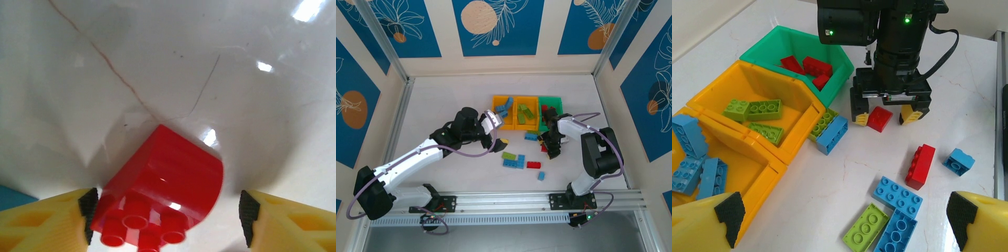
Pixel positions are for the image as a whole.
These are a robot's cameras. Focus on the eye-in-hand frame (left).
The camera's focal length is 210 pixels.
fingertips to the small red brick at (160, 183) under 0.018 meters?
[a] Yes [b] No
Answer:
[b]
